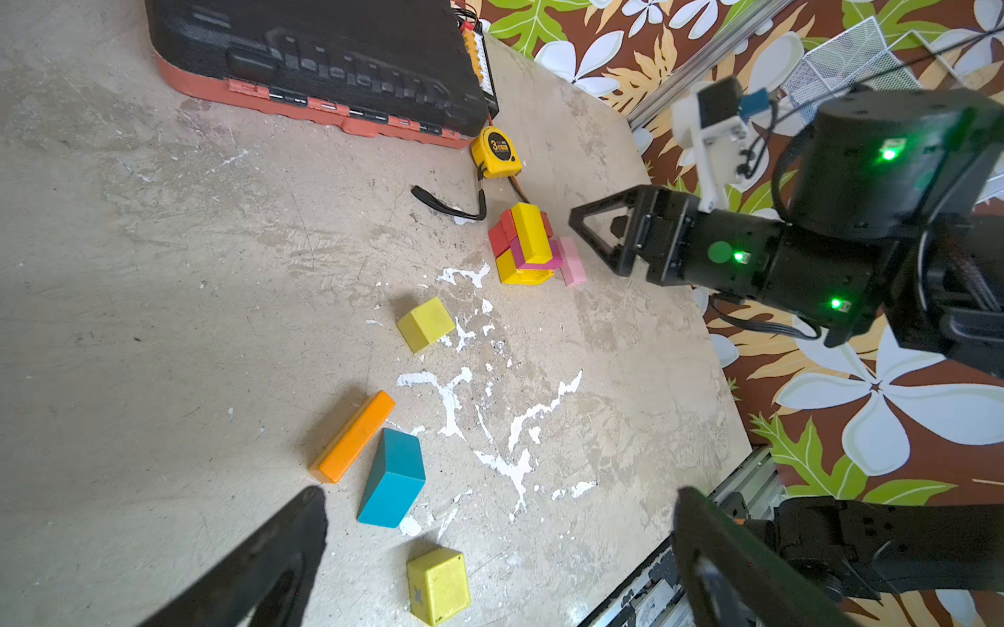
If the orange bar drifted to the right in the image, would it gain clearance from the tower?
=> No.
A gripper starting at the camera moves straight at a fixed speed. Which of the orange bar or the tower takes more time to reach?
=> The tower.
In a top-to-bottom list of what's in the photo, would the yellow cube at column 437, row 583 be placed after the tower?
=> Yes.
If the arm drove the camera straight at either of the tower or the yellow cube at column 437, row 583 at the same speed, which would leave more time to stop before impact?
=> The tower.
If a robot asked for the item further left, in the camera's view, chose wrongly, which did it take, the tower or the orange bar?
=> The tower.
